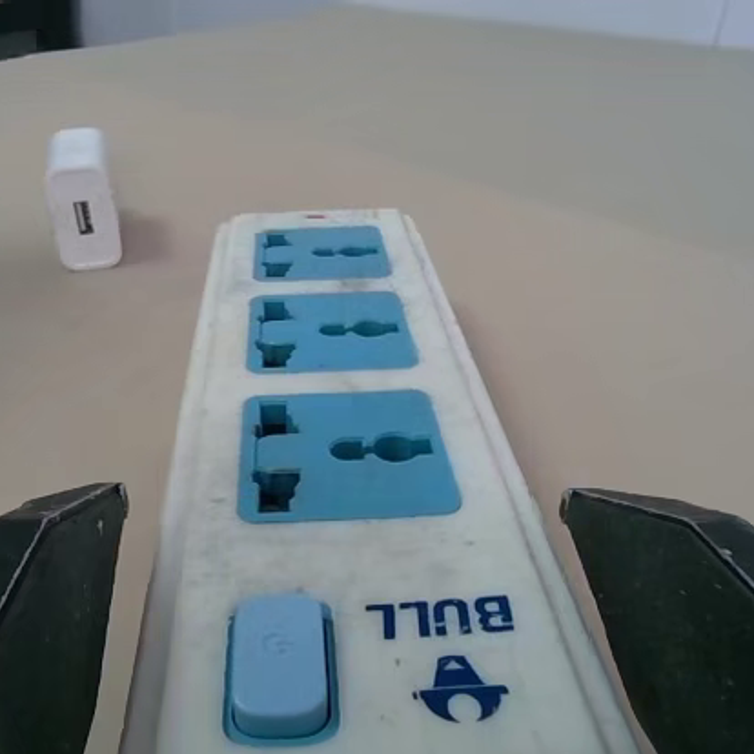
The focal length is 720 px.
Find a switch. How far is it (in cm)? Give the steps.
Location: (275, 671)
Opposite edges: (277, 596), (281, 738)
Apparent size = √((281 - 277)² + (738 - 596)²) = 142 px
Real size ≈ 1.7 cm
Distance = focal length × real size / apparent size = 720 × 1.7 / 142 = 8.6 cm
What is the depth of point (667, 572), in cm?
8.0
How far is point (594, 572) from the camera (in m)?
0.098
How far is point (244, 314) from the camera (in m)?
0.153
